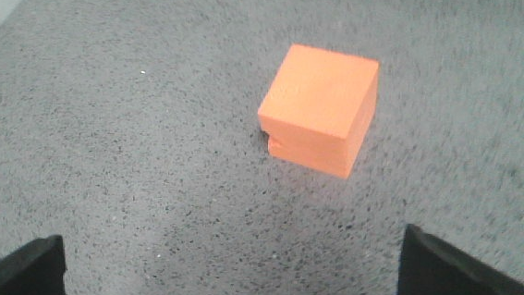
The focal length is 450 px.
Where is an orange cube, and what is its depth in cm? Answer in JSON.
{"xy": [315, 113], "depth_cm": 27.7}
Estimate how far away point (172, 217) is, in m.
0.337
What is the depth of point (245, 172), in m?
0.340
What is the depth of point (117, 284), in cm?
32.3
